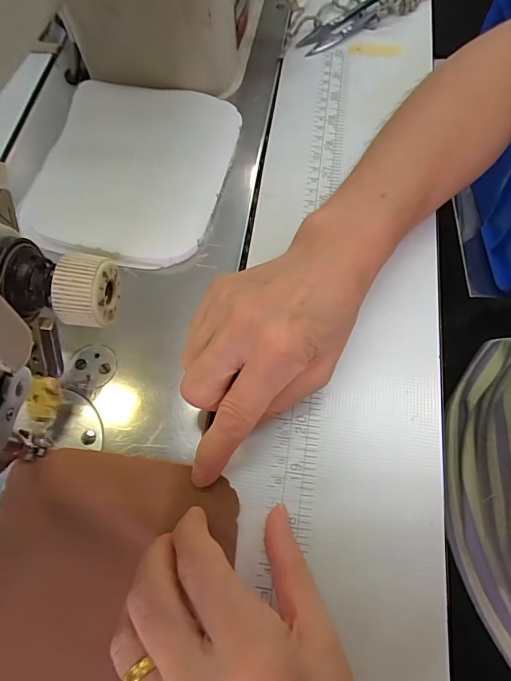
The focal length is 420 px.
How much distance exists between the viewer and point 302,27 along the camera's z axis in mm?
346

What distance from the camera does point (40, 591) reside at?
198 mm

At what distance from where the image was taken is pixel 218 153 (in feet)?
0.956

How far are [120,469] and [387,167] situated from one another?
0.718ft

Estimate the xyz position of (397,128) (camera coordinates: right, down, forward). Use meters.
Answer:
(0.085, -0.127, 0.254)

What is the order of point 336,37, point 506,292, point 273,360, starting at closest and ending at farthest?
point 273,360
point 336,37
point 506,292

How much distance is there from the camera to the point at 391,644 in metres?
0.191

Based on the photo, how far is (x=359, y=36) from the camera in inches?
13.67

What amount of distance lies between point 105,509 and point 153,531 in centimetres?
2.7

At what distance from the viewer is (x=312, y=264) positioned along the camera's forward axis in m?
0.212

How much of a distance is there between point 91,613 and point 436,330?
0.248 meters

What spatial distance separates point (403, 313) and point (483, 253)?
1.199 feet

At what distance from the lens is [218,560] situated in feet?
0.518

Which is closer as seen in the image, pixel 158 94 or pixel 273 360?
pixel 273 360

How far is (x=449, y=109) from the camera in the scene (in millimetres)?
249

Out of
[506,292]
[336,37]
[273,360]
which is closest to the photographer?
[273,360]

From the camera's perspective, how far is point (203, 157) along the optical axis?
0.290m

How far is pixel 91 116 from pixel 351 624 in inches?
13.31

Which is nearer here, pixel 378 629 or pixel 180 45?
pixel 378 629

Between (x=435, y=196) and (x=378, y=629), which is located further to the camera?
(x=435, y=196)

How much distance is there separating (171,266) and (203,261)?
0.78 inches

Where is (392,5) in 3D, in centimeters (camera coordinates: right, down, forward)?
(11.3, -27.6, 35.0)

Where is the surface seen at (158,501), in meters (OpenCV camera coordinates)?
(-0.048, 0.079, 0.209)
